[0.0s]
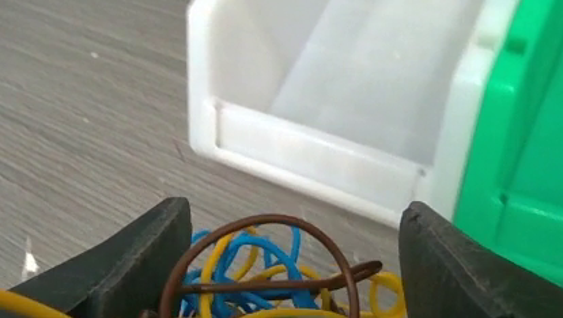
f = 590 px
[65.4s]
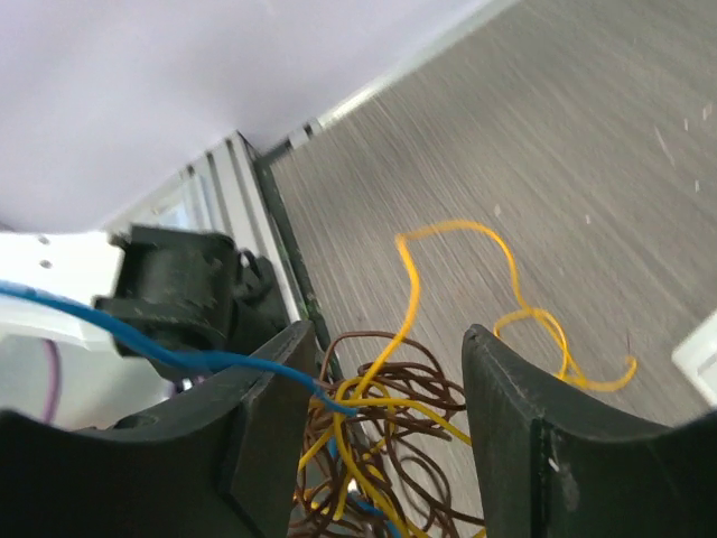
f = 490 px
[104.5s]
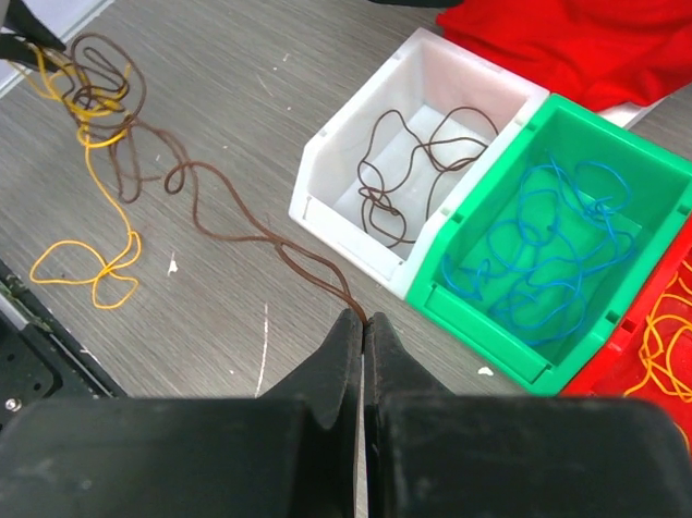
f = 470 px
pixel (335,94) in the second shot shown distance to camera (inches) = 24.1
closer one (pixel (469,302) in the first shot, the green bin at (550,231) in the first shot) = pixel (469,302) in the first shot
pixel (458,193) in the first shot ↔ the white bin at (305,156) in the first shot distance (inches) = 2.5
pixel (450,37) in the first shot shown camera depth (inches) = 11.2
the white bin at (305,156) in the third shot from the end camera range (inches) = 9.3
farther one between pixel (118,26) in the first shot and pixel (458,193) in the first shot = pixel (118,26) in the first shot
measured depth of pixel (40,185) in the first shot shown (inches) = 12.7
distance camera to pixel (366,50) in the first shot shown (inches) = 11.7
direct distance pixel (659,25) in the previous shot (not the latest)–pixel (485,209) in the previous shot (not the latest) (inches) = 8.7
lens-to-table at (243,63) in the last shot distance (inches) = 19.8
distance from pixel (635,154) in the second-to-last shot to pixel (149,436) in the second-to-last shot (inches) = 15.1
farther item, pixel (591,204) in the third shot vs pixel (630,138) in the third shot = pixel (591,204) in the third shot
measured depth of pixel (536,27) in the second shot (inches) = 18.1
